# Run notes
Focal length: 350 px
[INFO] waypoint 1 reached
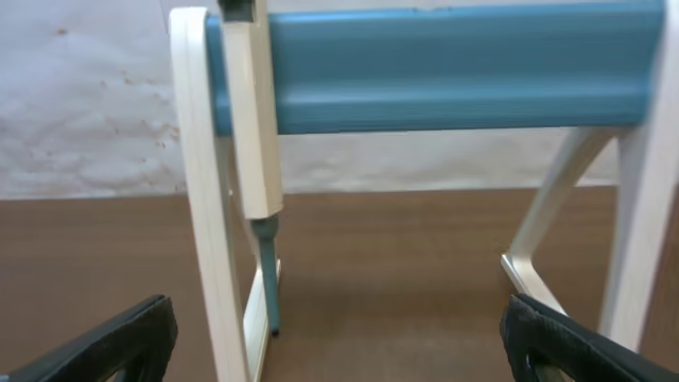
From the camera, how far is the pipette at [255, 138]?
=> around 19.2 cm
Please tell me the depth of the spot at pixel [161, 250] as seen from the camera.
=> around 45.1 cm
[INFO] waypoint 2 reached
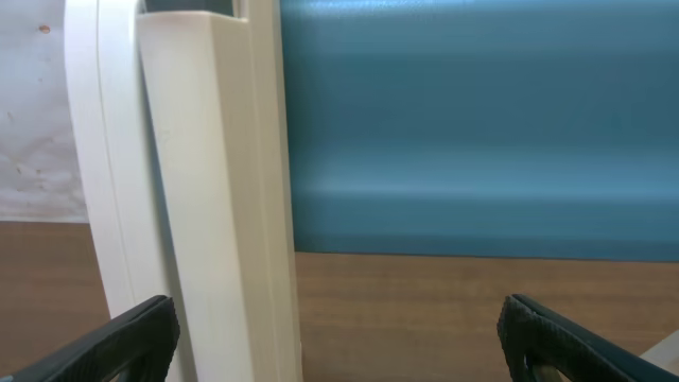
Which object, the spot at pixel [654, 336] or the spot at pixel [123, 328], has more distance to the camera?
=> the spot at pixel [654, 336]
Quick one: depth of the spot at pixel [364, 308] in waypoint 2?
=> around 34.6 cm
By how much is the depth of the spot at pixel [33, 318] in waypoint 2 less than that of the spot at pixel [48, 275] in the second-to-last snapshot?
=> 6.1 cm
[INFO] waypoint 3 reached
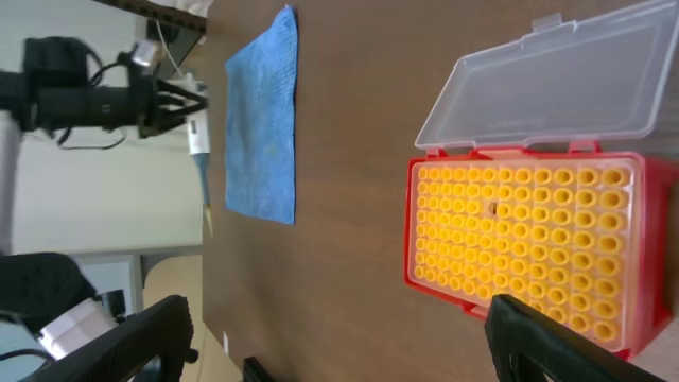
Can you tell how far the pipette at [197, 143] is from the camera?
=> around 55.6 cm
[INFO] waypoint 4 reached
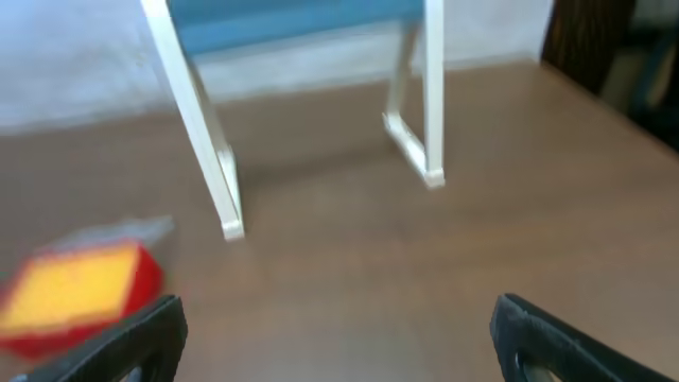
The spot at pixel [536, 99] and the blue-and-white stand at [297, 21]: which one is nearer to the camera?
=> the blue-and-white stand at [297, 21]
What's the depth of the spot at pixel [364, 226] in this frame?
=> around 44.0 cm
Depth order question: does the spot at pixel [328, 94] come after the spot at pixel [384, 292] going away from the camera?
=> yes
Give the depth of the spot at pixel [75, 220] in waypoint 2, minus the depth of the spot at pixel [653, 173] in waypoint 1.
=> 28.1 cm
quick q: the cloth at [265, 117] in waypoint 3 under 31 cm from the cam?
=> no
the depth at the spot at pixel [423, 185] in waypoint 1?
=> around 56.5 cm
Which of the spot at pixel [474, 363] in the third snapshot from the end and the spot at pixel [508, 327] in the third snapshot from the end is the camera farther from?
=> the spot at pixel [474, 363] in the third snapshot from the end
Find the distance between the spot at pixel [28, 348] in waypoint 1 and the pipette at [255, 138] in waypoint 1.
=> around 33.4 cm
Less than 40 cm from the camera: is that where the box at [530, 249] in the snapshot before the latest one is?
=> yes
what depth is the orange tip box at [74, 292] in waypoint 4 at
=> around 33.3 cm
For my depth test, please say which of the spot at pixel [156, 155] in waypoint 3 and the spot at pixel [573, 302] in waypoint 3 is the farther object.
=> the spot at pixel [156, 155] in waypoint 3
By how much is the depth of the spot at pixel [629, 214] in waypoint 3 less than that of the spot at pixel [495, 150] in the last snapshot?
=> 39.4 cm
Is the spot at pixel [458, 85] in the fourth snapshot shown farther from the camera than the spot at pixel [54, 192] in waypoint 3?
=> no
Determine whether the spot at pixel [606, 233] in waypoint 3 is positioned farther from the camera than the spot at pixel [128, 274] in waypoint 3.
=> no
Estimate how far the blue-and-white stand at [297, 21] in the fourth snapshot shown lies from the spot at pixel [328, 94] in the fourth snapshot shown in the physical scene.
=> around 32.8 cm
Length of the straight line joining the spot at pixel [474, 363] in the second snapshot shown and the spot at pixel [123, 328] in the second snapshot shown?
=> around 29.0 cm
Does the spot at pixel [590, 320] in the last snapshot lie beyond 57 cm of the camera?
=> no
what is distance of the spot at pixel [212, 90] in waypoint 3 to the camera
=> around 82.2 cm
